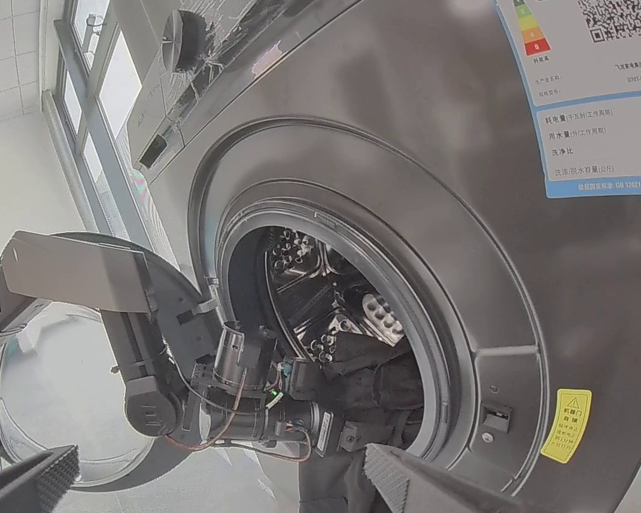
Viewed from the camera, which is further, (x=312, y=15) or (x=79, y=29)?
(x=79, y=29)

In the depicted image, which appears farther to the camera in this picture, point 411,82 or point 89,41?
point 89,41

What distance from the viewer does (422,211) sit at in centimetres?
18.2

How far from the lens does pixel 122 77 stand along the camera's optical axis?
1.693 meters

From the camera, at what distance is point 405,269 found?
0.210m

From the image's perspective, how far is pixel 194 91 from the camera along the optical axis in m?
0.257

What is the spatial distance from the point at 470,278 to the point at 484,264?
0.043 feet

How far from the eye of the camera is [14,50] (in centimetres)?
167.1

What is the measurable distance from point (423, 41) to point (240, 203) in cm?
22.5

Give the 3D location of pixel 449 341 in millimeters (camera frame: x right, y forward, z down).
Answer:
(86, 202, 53)

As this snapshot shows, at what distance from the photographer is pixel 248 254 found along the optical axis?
1.265 ft

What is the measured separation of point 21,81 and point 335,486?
418.4 centimetres

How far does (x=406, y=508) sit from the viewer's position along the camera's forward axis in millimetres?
77

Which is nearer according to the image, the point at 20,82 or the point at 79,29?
the point at 79,29

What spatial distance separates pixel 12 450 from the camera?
25.8cm

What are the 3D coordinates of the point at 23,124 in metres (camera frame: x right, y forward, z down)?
(-3.313, 2.430, -1.735)

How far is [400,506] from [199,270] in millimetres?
432

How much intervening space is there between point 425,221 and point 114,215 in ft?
11.016

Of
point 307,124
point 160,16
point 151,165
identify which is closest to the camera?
point 307,124

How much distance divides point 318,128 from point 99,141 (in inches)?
111.41

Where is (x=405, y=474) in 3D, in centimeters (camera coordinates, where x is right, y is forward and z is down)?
(2.9, 8.0, 6.2)

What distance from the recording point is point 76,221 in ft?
9.289

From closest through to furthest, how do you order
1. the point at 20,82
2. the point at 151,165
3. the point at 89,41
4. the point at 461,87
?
the point at 461,87, the point at 151,165, the point at 89,41, the point at 20,82
